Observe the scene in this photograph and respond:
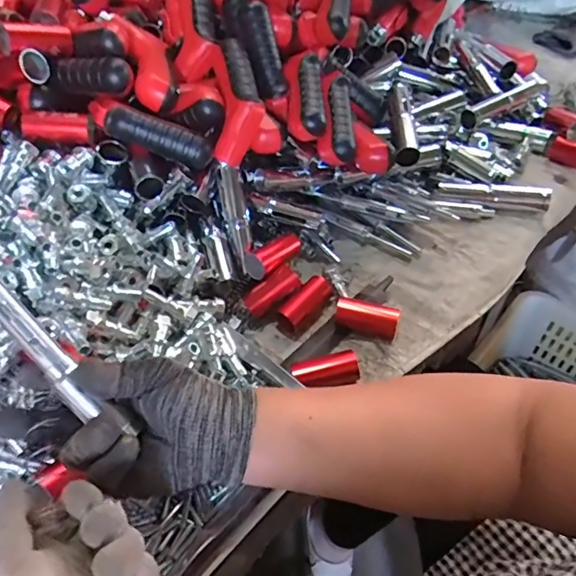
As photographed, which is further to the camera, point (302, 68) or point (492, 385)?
point (302, 68)

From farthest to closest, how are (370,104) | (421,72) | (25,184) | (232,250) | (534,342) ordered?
(534,342)
(421,72)
(370,104)
(232,250)
(25,184)

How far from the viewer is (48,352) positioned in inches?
12.41

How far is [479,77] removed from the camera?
72.7cm

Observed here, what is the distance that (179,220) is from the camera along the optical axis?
1.752 ft

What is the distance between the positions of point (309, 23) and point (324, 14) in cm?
2.7

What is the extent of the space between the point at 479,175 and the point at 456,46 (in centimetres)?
26.9

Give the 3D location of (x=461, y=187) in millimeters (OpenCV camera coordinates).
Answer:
(208, -120, 593)

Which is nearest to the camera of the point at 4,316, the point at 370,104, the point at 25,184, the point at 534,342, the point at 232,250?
the point at 4,316

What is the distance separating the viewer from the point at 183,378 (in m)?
0.32

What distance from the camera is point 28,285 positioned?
424 millimetres

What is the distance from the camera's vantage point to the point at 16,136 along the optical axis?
487 millimetres

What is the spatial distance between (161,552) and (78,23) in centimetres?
56.5

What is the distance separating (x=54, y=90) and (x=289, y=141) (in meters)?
0.25

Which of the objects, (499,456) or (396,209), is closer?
(499,456)

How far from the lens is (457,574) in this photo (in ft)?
1.63

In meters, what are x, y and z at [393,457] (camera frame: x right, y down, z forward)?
(0.069, 0.111, 0.322)

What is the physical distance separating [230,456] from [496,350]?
0.83 m

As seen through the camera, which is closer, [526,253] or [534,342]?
[526,253]

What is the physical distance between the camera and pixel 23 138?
19.07 inches

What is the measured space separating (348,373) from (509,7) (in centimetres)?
84.4

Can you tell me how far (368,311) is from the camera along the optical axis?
489 mm

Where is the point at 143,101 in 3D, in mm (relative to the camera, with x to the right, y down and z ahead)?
(-152, -196, 520)
